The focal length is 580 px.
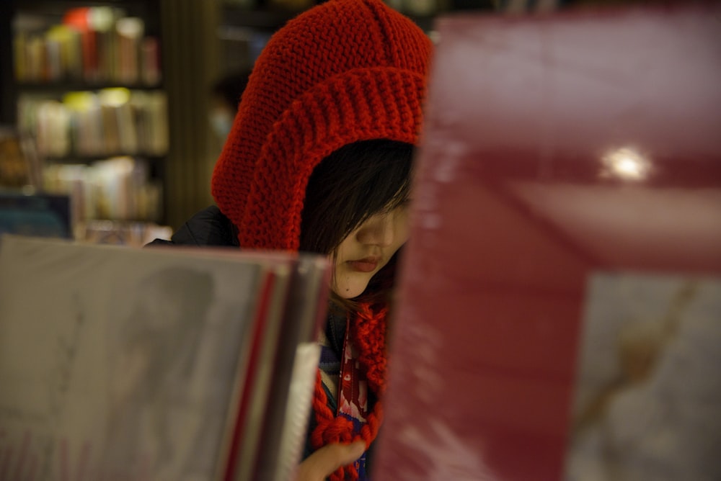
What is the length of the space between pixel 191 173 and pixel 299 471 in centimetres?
306

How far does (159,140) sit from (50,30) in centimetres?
91

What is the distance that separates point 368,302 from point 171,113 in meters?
2.86

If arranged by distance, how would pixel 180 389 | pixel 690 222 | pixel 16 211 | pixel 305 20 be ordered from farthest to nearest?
pixel 16 211 > pixel 305 20 > pixel 180 389 > pixel 690 222

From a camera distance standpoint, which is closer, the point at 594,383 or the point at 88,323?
the point at 594,383

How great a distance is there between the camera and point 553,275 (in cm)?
26

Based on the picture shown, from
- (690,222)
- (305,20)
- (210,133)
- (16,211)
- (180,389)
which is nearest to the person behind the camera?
(690,222)

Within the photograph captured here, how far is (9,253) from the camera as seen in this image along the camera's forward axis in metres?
0.42

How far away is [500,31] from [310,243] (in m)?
0.57

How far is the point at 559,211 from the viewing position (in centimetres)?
26

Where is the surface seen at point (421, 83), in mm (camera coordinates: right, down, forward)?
(82, -212, 779)

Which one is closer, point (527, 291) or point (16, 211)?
point (527, 291)

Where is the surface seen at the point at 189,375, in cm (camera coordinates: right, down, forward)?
(-9, 7, 32)

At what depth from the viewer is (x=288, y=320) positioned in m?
0.31

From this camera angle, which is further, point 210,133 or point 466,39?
point 210,133

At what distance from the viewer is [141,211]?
3621mm

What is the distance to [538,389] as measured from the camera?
259mm

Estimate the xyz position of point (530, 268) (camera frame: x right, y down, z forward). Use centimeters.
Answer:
(8, 1, 26)

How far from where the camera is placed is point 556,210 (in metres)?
0.26

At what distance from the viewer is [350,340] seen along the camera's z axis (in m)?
0.96

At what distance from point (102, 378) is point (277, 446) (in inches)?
4.9

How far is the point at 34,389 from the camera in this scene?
1.23 ft

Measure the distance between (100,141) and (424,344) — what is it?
3.76 metres
